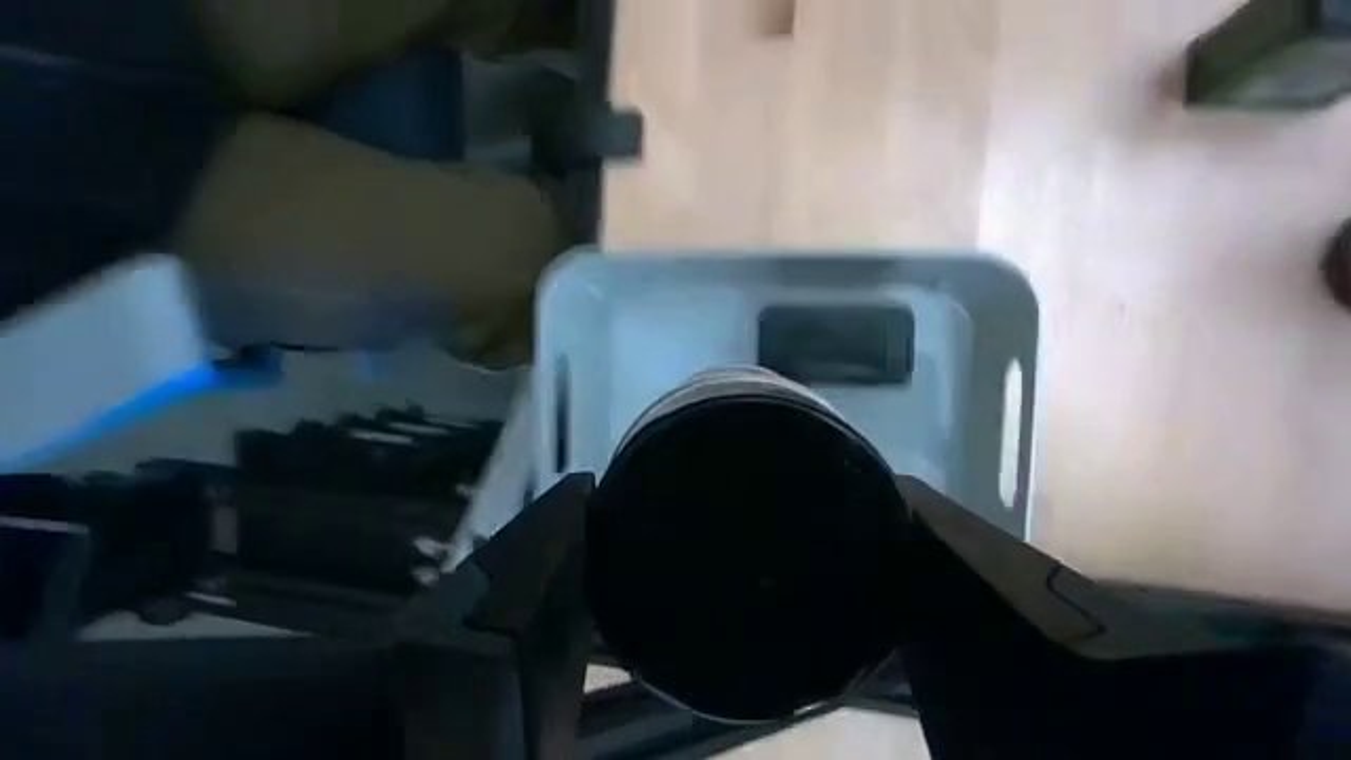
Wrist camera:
So how long's the small dark block located at column 834, row 336? (in centimeters) Round it. Return JSON. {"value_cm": 6}
What is the Euclidean distance between the dark-lidded spice jar located at column 739, row 526 and the small dark block located at column 834, row 336? (in centimeters) Round it. Return JSON. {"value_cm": 18}
Which is the more distant of the dark-lidded spice jar located at column 739, row 526 and the small dark block located at column 834, row 336? Return JSON. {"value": "small dark block"}
Would you mind estimating how wide the small dark block located at column 834, row 336 is? (in centimeters) Round it. Return JSON. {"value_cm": 3}
